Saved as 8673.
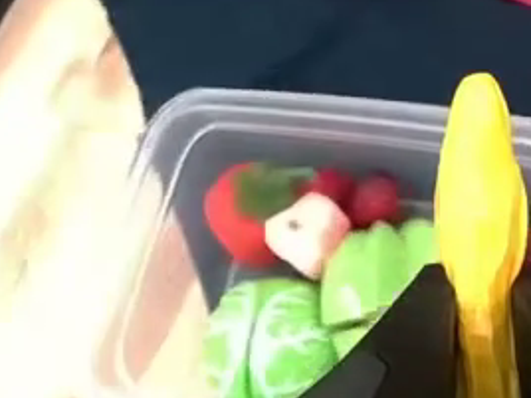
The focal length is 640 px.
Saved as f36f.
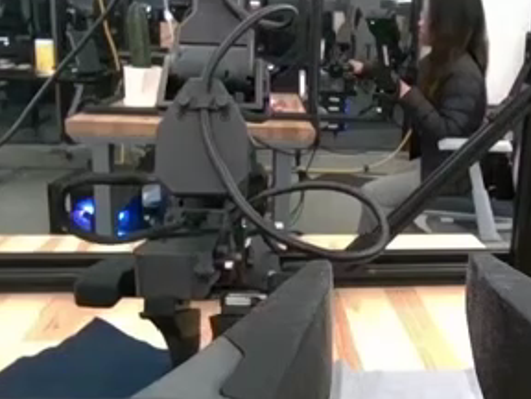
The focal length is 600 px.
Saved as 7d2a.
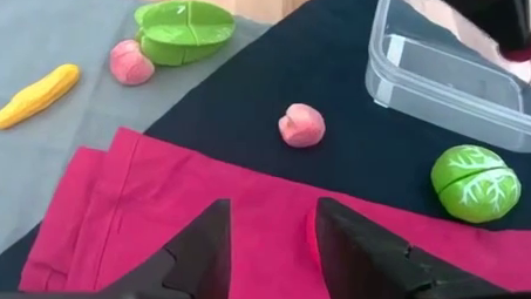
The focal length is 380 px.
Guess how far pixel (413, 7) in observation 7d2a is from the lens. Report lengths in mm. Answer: Roughly 367 mm.
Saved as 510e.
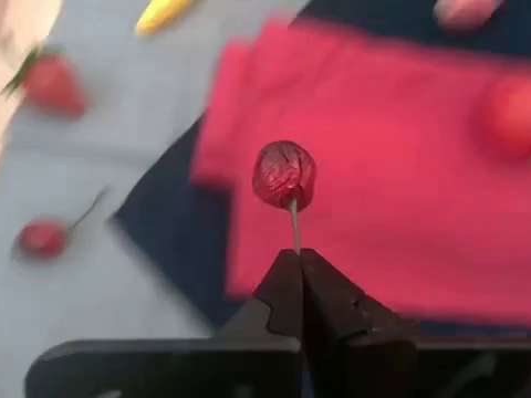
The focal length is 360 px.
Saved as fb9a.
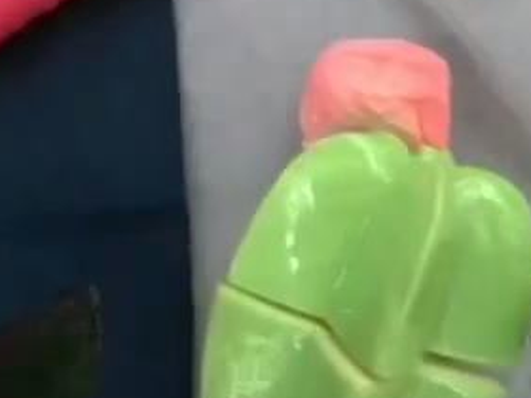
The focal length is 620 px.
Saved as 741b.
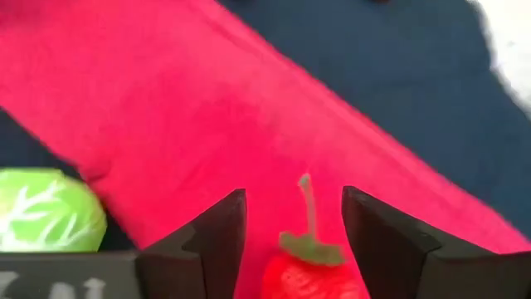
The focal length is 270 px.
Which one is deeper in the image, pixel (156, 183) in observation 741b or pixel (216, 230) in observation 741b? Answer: Pixel (156, 183) in observation 741b.
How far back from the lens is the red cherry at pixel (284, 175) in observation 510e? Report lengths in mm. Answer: Roughly 110 mm.
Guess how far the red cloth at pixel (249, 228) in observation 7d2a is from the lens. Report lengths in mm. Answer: Roughly 231 mm.
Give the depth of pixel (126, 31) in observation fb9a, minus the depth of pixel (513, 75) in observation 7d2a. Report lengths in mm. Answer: -211 mm.
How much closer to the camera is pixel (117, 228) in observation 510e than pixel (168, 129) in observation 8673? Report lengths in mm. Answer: 76 mm.
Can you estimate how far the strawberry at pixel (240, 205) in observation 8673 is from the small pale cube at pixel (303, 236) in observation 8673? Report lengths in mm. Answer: Roughly 35 mm.
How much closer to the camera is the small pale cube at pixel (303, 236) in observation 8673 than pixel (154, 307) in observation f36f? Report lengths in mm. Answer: 201 mm.
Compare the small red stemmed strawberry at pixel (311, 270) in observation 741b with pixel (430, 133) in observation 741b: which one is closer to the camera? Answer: The small red stemmed strawberry at pixel (311, 270) in observation 741b.
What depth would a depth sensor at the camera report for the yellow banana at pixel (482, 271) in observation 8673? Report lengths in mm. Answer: Roughly 92 mm.
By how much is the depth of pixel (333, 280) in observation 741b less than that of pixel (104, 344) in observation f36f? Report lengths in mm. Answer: 433 mm.
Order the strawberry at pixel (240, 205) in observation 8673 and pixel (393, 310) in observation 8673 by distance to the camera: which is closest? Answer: Pixel (393, 310) in observation 8673.
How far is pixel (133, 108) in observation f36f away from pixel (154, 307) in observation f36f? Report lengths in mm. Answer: Roughly 1761 mm.
